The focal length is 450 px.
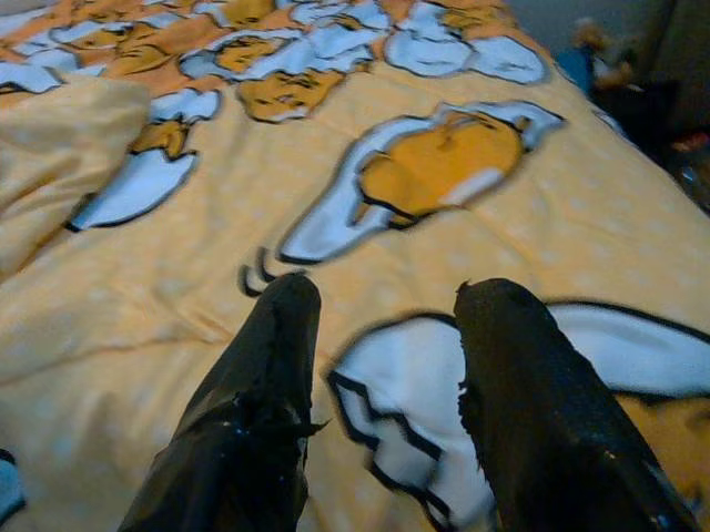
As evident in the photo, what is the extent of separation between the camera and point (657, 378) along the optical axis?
0.241m

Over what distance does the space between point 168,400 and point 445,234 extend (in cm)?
20.2

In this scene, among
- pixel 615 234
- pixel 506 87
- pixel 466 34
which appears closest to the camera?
pixel 615 234

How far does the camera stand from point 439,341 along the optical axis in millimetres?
253

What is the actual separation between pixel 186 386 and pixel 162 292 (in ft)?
0.255

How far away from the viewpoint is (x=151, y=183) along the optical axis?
1.360 ft

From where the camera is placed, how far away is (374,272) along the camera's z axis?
294 mm

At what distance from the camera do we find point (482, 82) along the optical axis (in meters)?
0.468

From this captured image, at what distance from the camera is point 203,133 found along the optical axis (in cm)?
46.1

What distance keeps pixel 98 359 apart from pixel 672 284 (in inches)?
13.86

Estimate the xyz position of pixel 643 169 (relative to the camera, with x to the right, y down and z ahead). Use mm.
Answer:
(235, -74, 364)

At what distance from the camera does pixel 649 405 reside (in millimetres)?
238

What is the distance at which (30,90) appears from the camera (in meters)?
0.539

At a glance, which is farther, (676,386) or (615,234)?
(615,234)

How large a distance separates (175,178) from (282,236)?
0.483 ft

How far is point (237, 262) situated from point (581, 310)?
8.82 inches

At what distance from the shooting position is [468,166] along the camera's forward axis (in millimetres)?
358

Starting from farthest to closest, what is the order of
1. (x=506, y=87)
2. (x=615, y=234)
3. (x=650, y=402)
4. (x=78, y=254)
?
(x=506, y=87), (x=78, y=254), (x=615, y=234), (x=650, y=402)

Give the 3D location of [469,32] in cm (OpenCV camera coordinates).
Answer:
(15.2, -29.9, 59.2)

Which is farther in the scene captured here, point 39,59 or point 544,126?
point 39,59

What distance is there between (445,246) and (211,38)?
2.044ft

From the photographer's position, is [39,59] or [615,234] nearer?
[615,234]

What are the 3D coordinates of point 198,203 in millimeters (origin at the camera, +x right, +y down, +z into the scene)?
(-131, -48, 378)
